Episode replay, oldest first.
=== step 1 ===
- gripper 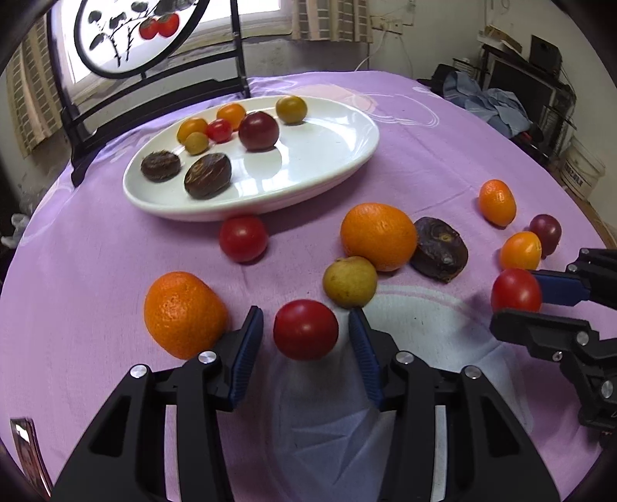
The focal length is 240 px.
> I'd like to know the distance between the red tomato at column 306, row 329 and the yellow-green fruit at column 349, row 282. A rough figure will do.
3 cm
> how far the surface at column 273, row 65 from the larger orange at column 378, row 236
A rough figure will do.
105 cm
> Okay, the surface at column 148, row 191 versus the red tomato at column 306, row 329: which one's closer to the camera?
the red tomato at column 306, row 329
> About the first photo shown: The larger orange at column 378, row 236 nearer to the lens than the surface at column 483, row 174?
yes
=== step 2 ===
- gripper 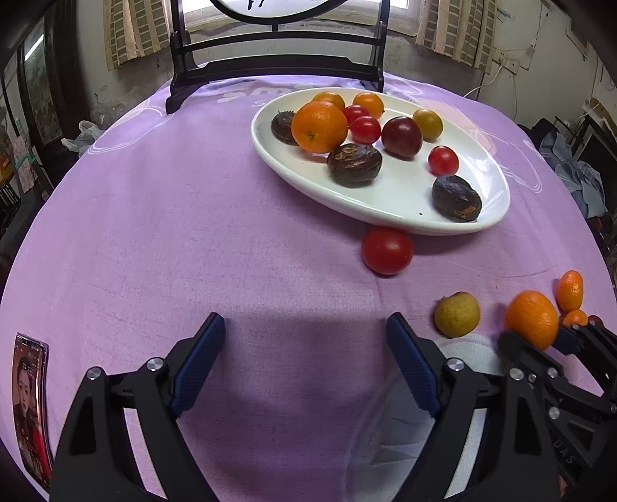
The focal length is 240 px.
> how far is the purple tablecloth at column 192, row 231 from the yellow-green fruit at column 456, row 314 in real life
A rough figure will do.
18 cm
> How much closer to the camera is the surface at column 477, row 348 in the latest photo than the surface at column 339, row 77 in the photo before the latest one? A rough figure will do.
30 cm
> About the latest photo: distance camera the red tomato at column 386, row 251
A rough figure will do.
13 cm
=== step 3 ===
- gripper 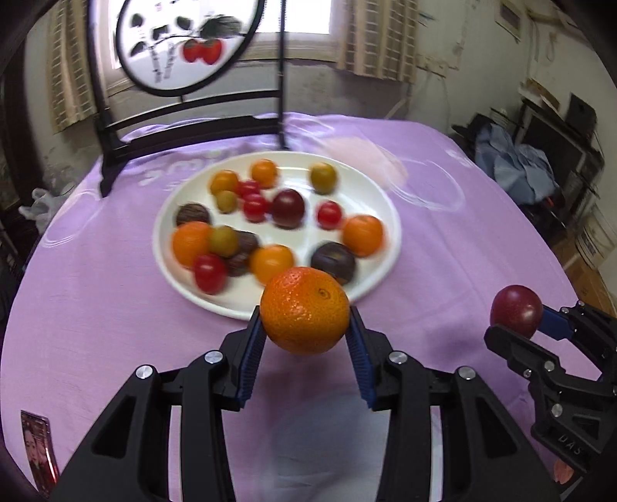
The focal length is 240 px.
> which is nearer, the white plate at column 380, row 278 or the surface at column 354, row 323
the surface at column 354, row 323
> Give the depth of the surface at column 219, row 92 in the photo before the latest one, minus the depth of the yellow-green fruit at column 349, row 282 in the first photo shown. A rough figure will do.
21 cm
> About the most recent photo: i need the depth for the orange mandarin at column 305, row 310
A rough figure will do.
10 cm
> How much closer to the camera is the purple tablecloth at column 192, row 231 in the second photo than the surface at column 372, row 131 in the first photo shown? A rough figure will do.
4 cm
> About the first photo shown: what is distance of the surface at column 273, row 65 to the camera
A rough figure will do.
78 cm
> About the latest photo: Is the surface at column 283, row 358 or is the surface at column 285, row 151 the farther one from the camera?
the surface at column 285, row 151
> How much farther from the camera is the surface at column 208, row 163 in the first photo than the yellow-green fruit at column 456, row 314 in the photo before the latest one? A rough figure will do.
6 cm
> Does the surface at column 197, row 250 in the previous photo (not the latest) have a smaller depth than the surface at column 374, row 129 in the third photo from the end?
yes
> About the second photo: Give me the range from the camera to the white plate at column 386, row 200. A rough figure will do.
17 cm
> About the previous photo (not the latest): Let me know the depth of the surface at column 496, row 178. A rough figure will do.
17 cm
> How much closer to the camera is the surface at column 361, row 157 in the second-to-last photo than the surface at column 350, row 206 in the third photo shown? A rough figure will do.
13 cm
